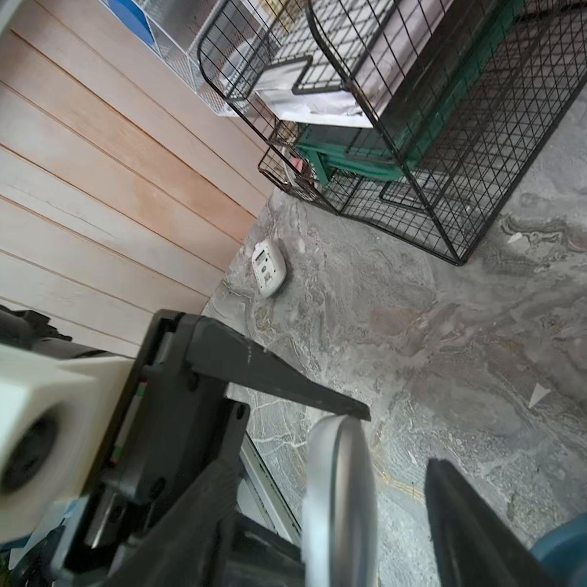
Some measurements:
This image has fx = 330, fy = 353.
The displacement from the fingertips to the mouse at (x=340, y=498) in the end-effector frame is 0.002 m right, 0.007 m down and 0.001 m back.
